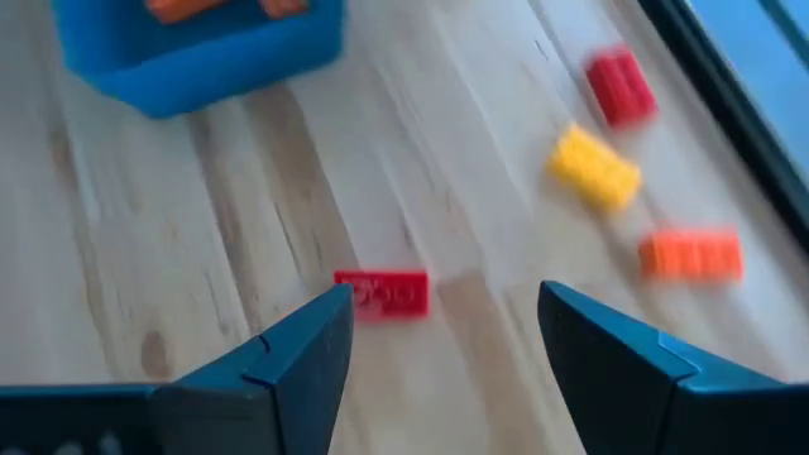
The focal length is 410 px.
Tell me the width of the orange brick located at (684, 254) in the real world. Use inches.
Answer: 1.4 inches, roughly.
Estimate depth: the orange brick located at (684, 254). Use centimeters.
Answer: Estimated at 29.2 centimeters.
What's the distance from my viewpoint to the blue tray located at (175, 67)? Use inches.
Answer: About 10.8 inches.
